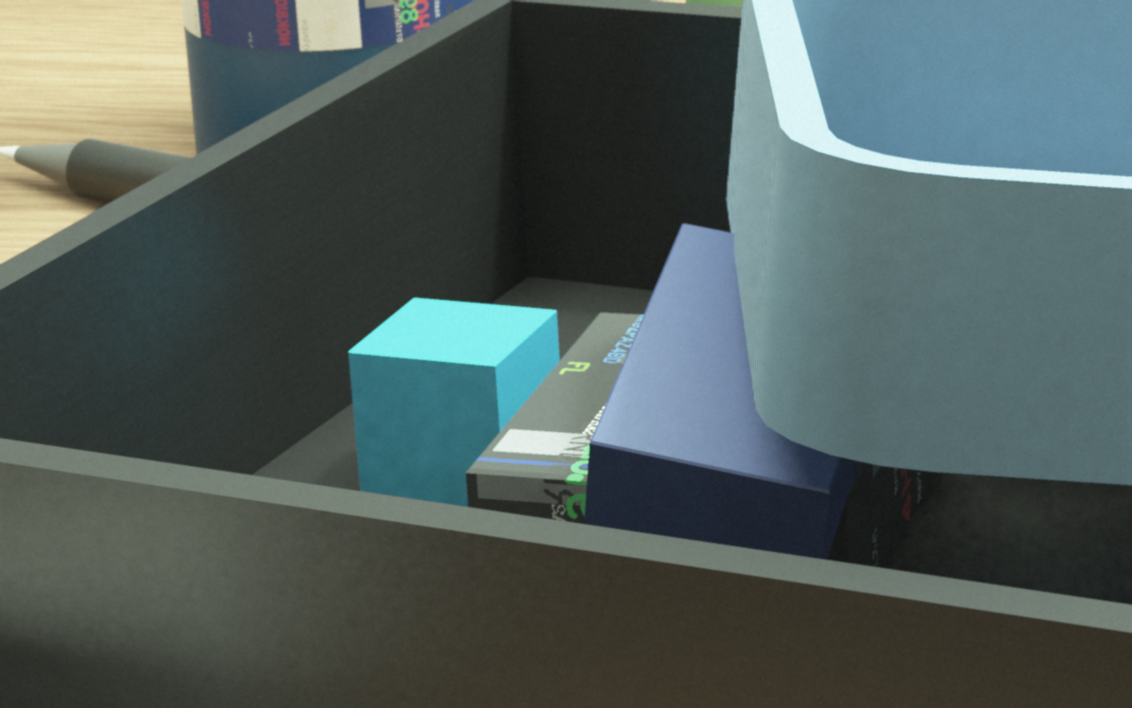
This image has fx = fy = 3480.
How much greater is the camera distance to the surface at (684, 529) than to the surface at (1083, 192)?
Approximately 9.8 cm.
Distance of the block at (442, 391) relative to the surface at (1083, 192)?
Approximately 21.9 cm.
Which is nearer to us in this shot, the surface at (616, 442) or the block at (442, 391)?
The surface at (616, 442).
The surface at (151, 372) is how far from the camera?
Approximately 72.7 cm.
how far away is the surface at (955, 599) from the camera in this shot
Approximately 51.9 cm.
